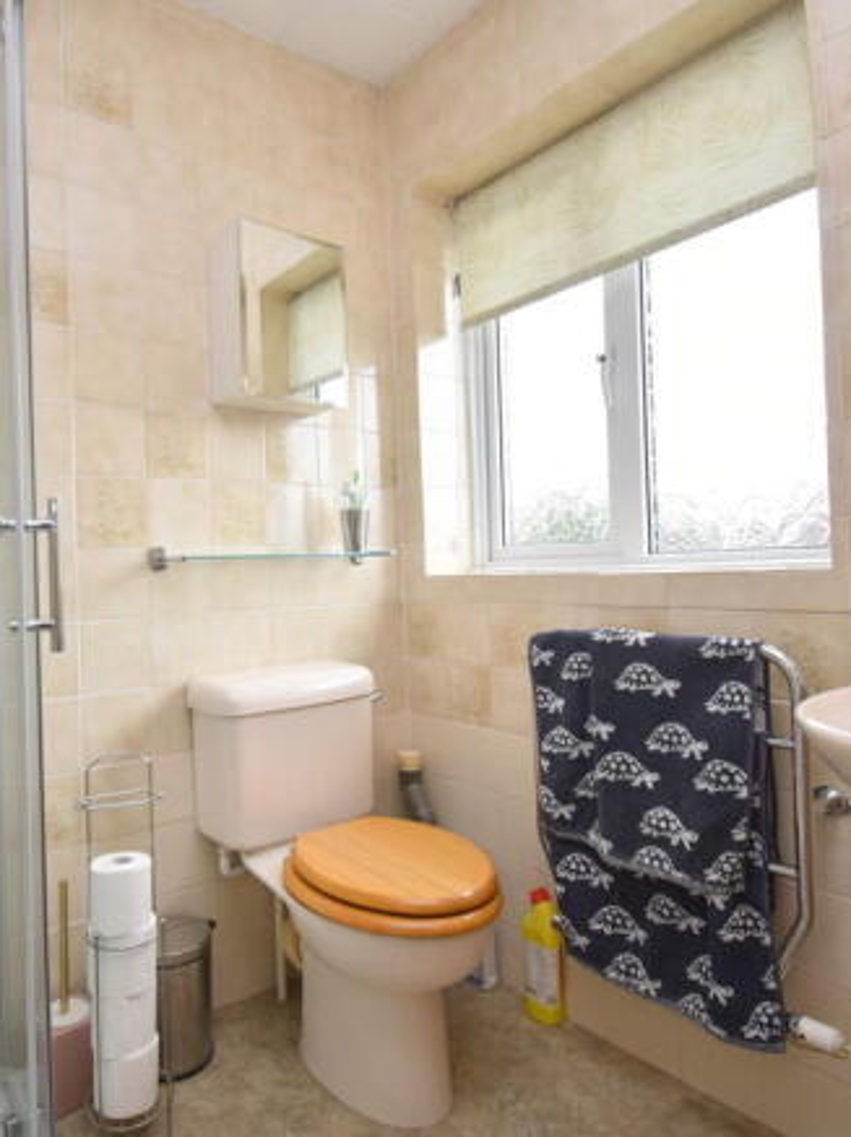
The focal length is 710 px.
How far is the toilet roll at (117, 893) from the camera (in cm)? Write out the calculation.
Edge pixels: (121, 850), (121, 936)
Physical size ≈ 15.9 cm
Size in pixels = 936 − 850 = 86 px
Distance = focal length × physical size ÷ size in pixels = 710 × 15.9 ÷ 86 = 131.3 cm
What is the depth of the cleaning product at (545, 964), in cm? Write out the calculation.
Edge pixels: (539, 886), (544, 1024)
Physical size ≈ 29.6 cm
Size in pixels = √((544 − 539)² + (1024 − 886)²) = 138 px
Distance = focal length × physical size ÷ size in pixels = 710 × 29.6 ÷ 138 = 152.3 cm
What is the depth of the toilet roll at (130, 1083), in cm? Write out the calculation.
Edge pixels: (156, 1033), (101, 1118)
Physical size ≈ 18.8 cm
Size in pixels = √((156 − 101)² + (1118 − 1033)²) = 101 px
Distance = focal length × physical size ÷ size in pixels = 710 × 18.8 ÷ 101 = 132.2 cm
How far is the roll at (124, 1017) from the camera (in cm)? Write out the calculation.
Edge pixels: (118, 993), (118, 1056)
Physical size ≈ 11.6 cm
Size in pixels = 1056 − 993 = 63 px
Distance = focal length × physical size ÷ size in pixels = 710 × 11.6 ÷ 63 = 130.7 cm
